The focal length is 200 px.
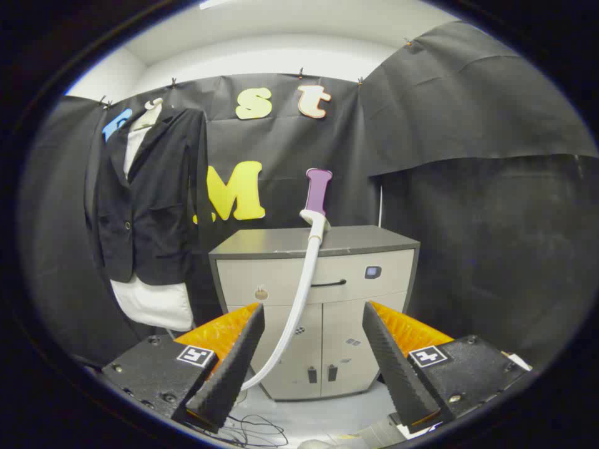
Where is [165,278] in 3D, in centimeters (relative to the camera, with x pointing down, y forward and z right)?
(16.5, 43.8, -37.3)

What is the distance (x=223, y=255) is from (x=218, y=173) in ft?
2.094

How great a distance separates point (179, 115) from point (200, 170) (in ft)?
0.857

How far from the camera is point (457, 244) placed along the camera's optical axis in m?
0.517

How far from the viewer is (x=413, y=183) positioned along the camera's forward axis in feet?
2.378

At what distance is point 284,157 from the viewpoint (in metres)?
0.941

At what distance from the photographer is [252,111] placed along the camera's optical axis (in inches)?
34.46

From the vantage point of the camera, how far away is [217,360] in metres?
0.068

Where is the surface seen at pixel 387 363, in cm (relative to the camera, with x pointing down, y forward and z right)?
(8.6, 7.3, 4.4)

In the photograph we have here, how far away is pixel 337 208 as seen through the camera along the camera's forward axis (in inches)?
40.30

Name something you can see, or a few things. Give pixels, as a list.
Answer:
- white shirt [155,304]

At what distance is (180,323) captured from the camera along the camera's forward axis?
17.03 inches

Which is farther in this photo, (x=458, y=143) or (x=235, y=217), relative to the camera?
(x=235, y=217)

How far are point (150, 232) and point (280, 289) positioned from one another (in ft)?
1.312

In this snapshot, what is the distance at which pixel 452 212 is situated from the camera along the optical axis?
1.740 ft

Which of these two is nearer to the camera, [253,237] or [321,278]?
[321,278]

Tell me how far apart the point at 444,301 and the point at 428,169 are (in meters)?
0.589
